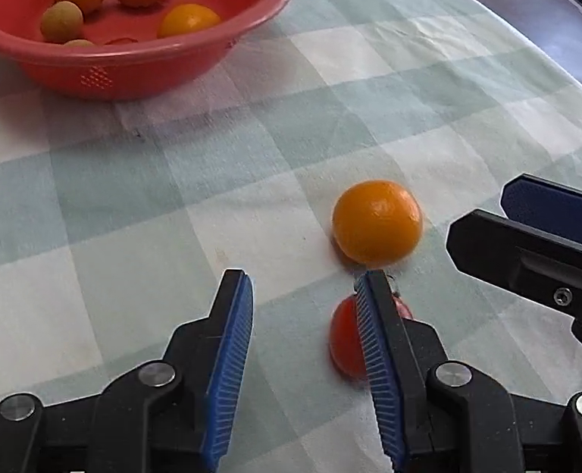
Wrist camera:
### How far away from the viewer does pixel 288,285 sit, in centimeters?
19.2

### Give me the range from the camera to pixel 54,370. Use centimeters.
15.3

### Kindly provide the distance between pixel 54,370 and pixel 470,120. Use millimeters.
260

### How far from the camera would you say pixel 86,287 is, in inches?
6.9

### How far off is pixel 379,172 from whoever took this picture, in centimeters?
23.2

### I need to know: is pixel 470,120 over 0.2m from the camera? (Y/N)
Y

